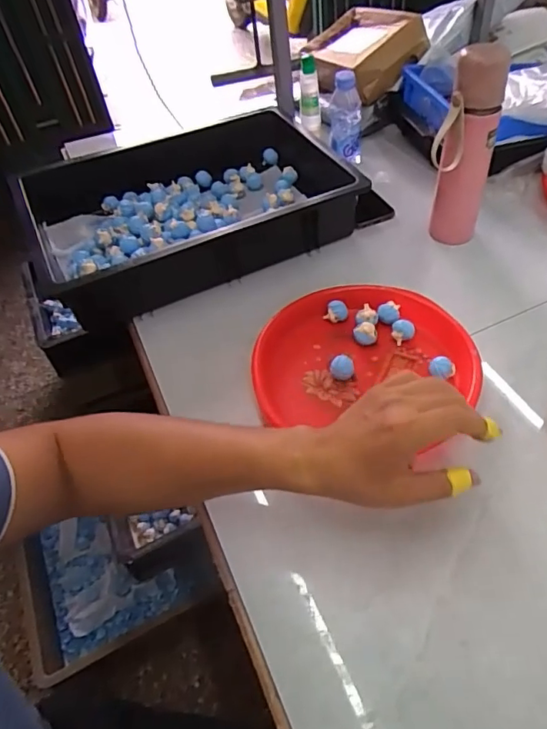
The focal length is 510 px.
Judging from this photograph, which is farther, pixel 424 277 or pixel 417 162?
pixel 417 162

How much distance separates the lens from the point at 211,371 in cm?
64.3

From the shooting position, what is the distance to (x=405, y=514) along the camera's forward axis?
0.474 meters

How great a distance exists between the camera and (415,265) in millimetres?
722

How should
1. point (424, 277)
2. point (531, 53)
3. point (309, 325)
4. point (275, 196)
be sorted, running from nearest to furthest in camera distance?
point (309, 325) → point (424, 277) → point (275, 196) → point (531, 53)

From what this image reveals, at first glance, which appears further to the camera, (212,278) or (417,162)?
(417,162)

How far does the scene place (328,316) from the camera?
0.645m

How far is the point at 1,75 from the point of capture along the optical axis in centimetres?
184.8

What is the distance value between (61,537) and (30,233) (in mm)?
807

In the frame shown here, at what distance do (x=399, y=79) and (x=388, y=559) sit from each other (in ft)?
2.766

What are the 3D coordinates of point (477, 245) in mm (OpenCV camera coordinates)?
(309, -181, 741)

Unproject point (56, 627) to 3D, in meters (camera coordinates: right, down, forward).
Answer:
(-0.445, 0.543, 1.126)

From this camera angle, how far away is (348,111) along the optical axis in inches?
32.26

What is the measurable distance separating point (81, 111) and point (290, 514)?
1.939 meters

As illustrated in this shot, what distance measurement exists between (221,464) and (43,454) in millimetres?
151

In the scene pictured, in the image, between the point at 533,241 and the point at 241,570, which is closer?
the point at 241,570

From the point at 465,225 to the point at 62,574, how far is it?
1.087 m

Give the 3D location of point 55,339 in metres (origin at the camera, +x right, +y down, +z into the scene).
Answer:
(-0.502, -0.061, 1.235)

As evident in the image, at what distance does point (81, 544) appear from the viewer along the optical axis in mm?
1213

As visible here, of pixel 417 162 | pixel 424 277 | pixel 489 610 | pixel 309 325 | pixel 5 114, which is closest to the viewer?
pixel 489 610

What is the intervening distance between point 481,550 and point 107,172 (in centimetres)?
77.3

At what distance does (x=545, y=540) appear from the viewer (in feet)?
1.485

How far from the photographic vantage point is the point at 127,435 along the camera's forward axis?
0.455 m
